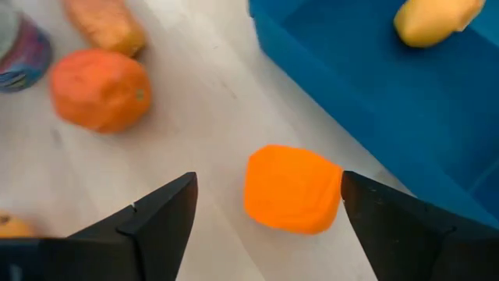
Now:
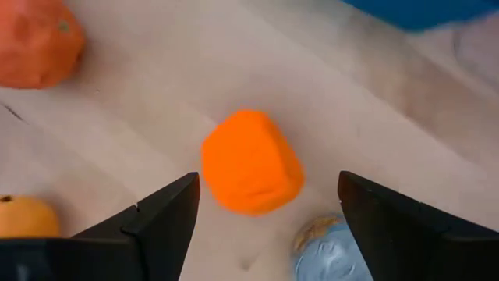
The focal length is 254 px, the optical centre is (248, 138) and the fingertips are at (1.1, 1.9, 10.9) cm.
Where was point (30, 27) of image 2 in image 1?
[116, 90]
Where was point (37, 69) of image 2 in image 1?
[103, 119]
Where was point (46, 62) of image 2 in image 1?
[112, 117]
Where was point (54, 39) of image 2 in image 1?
[128, 103]
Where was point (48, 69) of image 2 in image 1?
[111, 123]
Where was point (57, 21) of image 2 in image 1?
[137, 91]
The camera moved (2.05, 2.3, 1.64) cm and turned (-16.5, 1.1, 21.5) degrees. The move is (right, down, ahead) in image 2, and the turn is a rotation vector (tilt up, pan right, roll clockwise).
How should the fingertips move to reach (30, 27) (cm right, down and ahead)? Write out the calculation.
Match in image 1: (116, 90)
Lens distortion: small
Without the rotation = (116, 90) rotated by (16.5, -1.1, -21.5) degrees = (77, 69)
Parallax in x = 77 - 30 = 47 px
Pixels from centre = 77 - 248 = -171 px
Depth = (focal length × move right - pixels from centre × move ahead) / parallax = (254 × 2.05 - (-171) × 1.64) / 47 = (520.7 - (-280.44)) / 47 = 801.14 / 47 = 17.0 cm
Right of the camera = (x - centre x) × depth / focal length = (30 - 248) × 17.0 / 254 = -14.6 cm
Down from the camera = (y - centre y) × depth / focal length = (27 - 138) × 17.0 / 254 = -7.4 cm
Offset = (right, down, depth) - fingertips = (-14.6, -7.4, 17.0) - (1.1, 1.9, 10.9) = (-15.7, -9.3, 6.1) cm
Is that point where the fingertips would close? no
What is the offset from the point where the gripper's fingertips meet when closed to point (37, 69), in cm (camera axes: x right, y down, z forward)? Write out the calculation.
Match in image 1: (103, 119)
Lens distortion: small
Without the rotation = (103, 119) rotated by (16.5, -1.1, -21.5) degrees = (81, 103)
Parallax in x = 81 - 37 = 44 px
Pixels from centre = 81 - 248 = -167 px
Depth = (focal length × move right - pixels from centre × move ahead) / parallax = (254 × 2.05 - (-167) × 1.64) / 44 = (520.7 - (-273.88)) / 44 = 794.58 / 44 = 18.1 cm
Right of the camera ≈ -15.2 cm
Down from the camera ≈ -5.0 cm
Offset = (right, down, depth) - fingertips = (-15.2, -5.0, 18.1) - (1.1, 1.9, 10.9) = (-16.3, -6.9, 7.2) cm
Is that point where the fingertips would close? no
